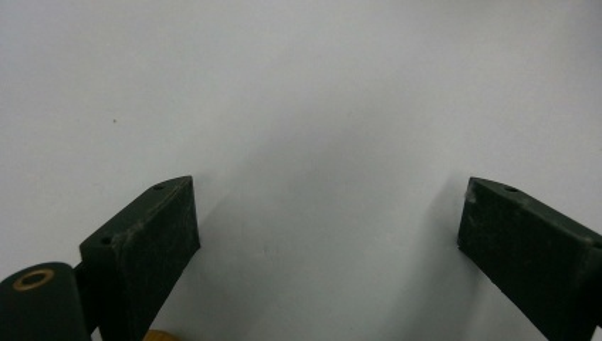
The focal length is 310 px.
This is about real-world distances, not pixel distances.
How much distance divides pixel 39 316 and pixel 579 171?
153 millimetres

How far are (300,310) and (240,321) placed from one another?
0.02 meters

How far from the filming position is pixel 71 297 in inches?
1.90

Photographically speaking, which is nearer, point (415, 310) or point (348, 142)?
point (415, 310)

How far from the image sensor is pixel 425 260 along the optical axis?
97 mm

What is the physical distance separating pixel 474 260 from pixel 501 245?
0.01m

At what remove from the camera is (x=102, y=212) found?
10.4 centimetres

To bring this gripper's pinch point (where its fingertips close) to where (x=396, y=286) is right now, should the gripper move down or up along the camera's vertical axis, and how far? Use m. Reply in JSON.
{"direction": "down", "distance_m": 0.028}

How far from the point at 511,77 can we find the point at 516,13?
1.51 inches

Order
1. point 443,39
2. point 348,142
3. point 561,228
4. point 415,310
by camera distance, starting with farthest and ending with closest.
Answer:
point 443,39 > point 348,142 > point 415,310 > point 561,228

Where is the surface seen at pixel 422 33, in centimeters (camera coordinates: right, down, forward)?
(5.4, -6.1, 13.5)

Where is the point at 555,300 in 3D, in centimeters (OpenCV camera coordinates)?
(5.2, 2.7, 6.3)

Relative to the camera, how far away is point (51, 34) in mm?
137

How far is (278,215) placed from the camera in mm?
103

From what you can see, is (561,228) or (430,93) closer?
(561,228)

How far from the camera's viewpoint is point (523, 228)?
6.9 centimetres

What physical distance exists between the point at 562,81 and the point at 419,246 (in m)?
0.10

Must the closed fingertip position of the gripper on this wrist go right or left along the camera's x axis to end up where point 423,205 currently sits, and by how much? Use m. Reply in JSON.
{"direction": "right", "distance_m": 0.032}

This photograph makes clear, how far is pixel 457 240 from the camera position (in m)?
0.10

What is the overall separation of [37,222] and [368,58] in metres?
0.14

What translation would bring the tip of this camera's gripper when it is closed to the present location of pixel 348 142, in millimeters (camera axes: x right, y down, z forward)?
(8, -18, 0)

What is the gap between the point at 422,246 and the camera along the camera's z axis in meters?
0.10

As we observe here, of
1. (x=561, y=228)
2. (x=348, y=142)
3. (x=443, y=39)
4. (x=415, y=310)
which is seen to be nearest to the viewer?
(x=561, y=228)

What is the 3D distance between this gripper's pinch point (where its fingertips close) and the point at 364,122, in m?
0.03

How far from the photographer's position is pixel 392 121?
11.7cm

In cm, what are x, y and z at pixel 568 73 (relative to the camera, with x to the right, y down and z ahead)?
(11.0, -4.0, 12.6)

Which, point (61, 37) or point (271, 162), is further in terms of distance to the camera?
point (61, 37)
